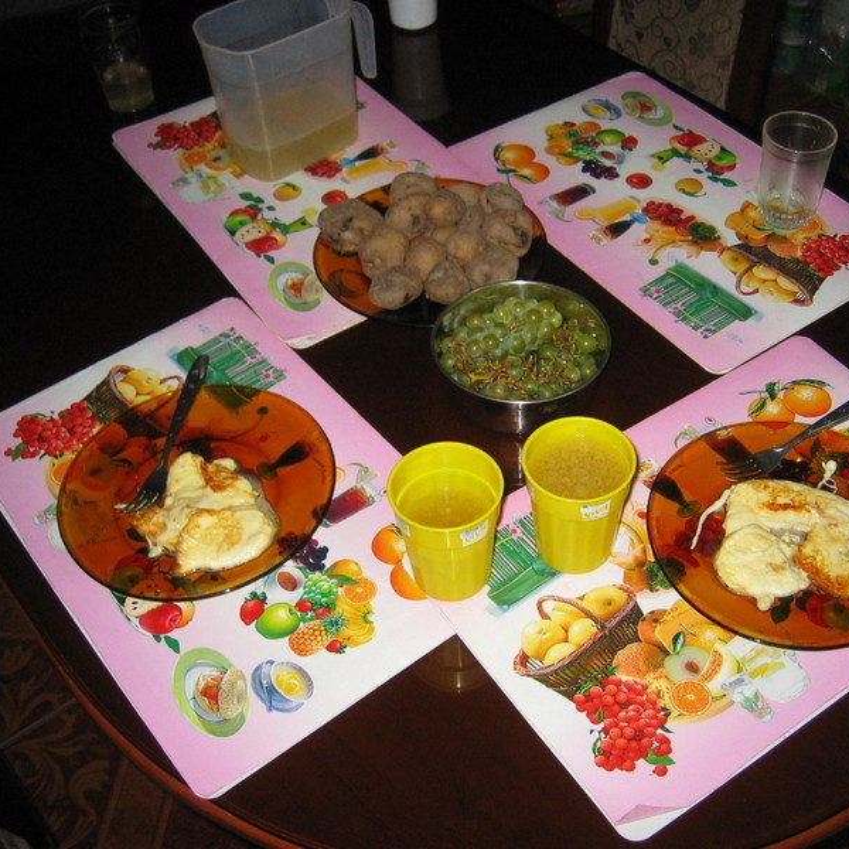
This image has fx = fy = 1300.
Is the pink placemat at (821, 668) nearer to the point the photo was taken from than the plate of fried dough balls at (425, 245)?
yes
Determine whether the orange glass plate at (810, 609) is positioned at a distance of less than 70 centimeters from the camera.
no
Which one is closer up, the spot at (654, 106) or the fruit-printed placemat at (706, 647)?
fruit-printed placemat at (706, 647)
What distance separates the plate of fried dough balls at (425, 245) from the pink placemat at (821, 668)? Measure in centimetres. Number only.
54.0
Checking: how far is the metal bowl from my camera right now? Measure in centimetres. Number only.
111.6
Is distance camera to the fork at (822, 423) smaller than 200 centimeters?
yes
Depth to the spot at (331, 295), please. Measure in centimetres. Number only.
127.1
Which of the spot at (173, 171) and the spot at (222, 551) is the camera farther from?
spot at (173, 171)
